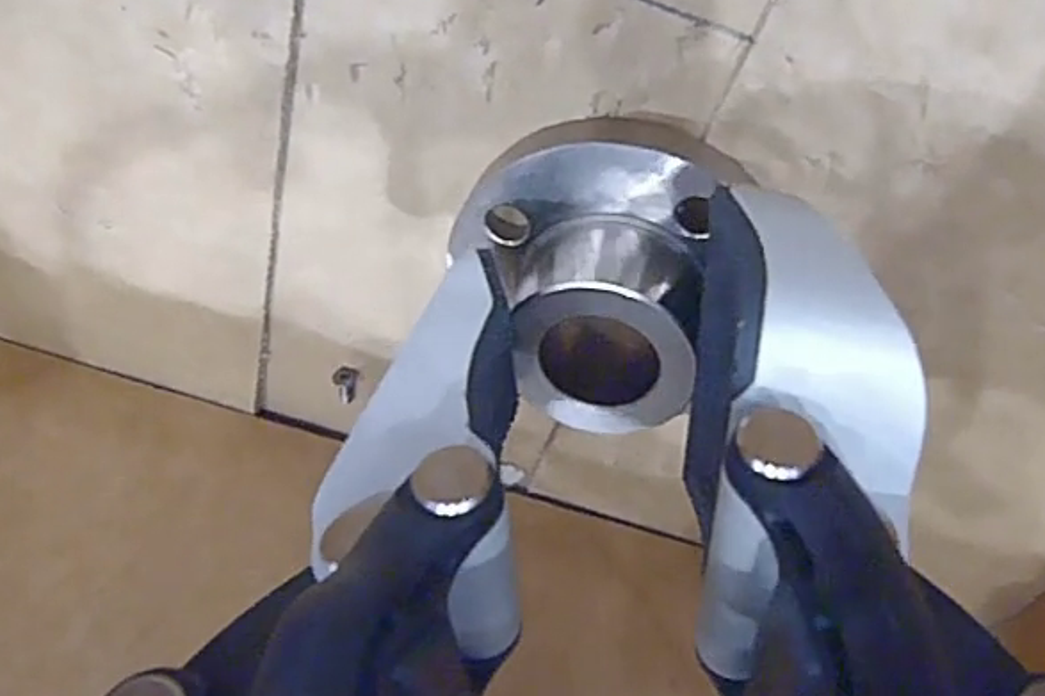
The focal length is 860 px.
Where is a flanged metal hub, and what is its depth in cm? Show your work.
Pixel: (590, 218)
Endpoints: (545, 410), (624, 120)
Apparent span = √((624 − 545)² + (410 − 120)²) = 301 px
Actual span ≈ 4.5 cm
Distance from the camera = focal length × actual span / apparent span = 860 × 4.5 / 301 = 12.9 cm
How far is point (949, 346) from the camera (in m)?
0.149
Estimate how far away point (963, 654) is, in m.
0.075
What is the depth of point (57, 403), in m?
0.171
